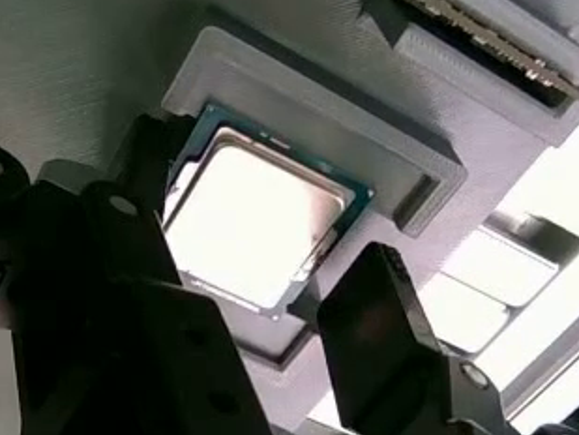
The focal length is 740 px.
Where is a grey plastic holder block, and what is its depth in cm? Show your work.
Location: (237, 68)
Opposite edges: (186, 58), (451, 195)
Apparent size = sqrt((451 - 186)^2 + (195 - 58)^2) = 298 px
Real size ≈ 5.7 cm
Depth = focal length * real size / apparent size = 740 * 5.7 / 298 = 14.2 cm
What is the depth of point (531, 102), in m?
0.120
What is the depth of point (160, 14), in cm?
13.6
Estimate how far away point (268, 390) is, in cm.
18.9
